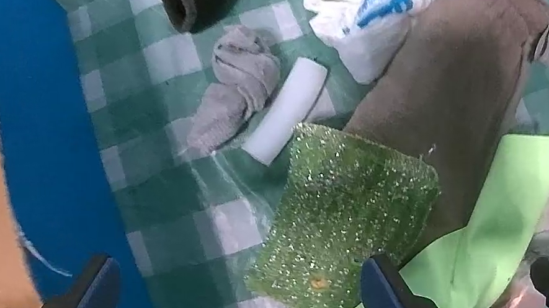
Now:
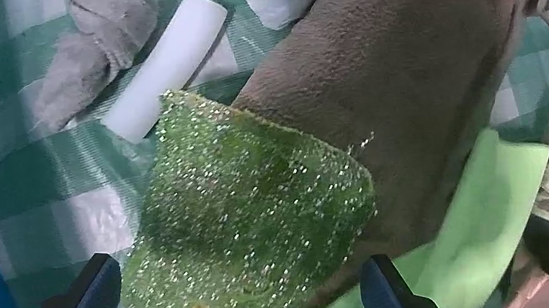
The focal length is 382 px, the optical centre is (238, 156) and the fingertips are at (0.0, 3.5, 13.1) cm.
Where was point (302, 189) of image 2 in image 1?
[392, 184]
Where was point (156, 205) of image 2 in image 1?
[291, 204]
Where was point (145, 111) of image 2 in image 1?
[274, 141]
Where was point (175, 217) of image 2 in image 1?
[307, 210]
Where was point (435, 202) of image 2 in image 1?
[472, 197]
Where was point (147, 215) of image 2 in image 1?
[283, 212]
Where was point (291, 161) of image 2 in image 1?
[385, 166]
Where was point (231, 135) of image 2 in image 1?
[347, 150]
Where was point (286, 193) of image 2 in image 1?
[382, 187]
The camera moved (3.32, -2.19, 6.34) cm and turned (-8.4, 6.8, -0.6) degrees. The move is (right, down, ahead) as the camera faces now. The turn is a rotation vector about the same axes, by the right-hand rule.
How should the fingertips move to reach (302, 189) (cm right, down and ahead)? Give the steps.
Same point in image 1: (392, 184)
Lens distortion: small
Corrected for the turn = (392, 184) rotated by (8.4, -6.8, 0.6) degrees = (341, 129)
Shift in y = 129 - 189 = -60 px
Pixels from centre = 129 - 156 = -27 px
Depth = (focal length * move down - pixels from centre * move ahead) / shift = (382 * (-2.19) - (-27) * 6.34) / (-60) = (-836.58 - (-171.18)) / (-60) = -665.4 / (-60) = 11.1 cm
Right of the camera = (x - centre x) * depth / focal length = (302 - 238) * 11.1 / 382 = 1.9 cm
Down from the camera = (y - centre y) * depth / focal length = (189 - 156) * 11.1 / 382 = 1.0 cm
From the fingertips = (right, down, depth) - fingertips = (1.9, 1.0, 11.1) - (0.0, 3.5, 13.1) = (1.9, -2.5, -2.0) cm
Between the fingers? no
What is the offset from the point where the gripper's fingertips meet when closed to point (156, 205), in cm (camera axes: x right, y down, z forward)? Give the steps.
Same point in image 1: (291, 204)
Lens distortion: small
Corrected for the turn = (291, 204) rotated by (8.4, -6.8, 0.6) degrees = (245, 148)
Shift in x = 245 - 156 = 89 px
Pixels from centre = 245 - 238 = 7 px
Depth = (focal length * move right - pixels from centre * move ahead) / shift = (382 * 3.32 - 7 * 6.34) / 89 = (1268.24 - 44.38) / 89 = 1223.86 / 89 = 13.8 cm
Right of the camera = (x - centre x) * depth / focal length = (156 - 238) * 13.8 / 382 = -3.0 cm
Down from the camera = (y - centre y) * depth / focal length = (205 - 156) * 13.8 / 382 = 1.8 cm
From the fingertips = (right, down, depth) - fingertips = (-3.0, 1.8, 13.8) - (0.0, 3.5, 13.1) = (-3.0, -1.7, 0.7) cm
Between the fingers? maybe
